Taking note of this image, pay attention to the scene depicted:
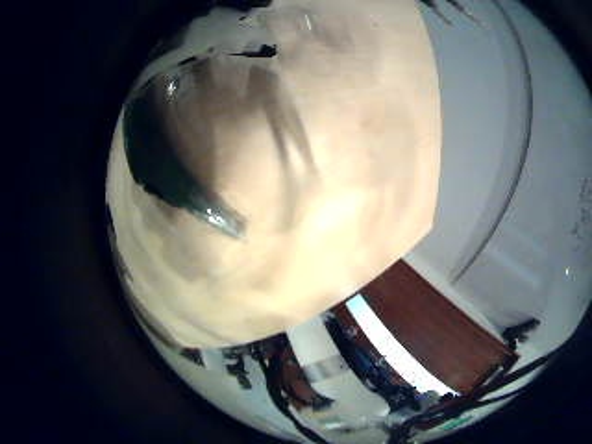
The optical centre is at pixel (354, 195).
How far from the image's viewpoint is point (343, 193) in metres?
0.12

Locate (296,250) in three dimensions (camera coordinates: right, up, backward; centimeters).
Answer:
(-5.6, -5.3, -12.2)

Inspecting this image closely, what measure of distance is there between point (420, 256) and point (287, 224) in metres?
1.50

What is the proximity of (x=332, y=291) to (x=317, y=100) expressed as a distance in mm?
234

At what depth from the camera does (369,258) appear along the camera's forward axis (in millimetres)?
194

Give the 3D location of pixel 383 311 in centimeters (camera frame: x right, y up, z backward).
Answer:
(29.9, -121.8, -116.8)

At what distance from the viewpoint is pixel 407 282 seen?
1322 millimetres

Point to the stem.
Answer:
(171, 163)

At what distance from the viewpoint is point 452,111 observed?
0.46 m

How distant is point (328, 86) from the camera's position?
81 millimetres

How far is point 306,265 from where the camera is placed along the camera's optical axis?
13.6 cm

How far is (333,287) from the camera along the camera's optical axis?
181 mm

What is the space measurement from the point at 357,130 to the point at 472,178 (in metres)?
0.70

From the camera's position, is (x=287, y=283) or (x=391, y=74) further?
(x=287, y=283)

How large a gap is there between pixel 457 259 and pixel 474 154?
814mm

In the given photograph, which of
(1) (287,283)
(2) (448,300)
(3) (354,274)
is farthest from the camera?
(2) (448,300)

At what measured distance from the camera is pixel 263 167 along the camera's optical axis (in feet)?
0.27

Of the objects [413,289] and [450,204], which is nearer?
[450,204]
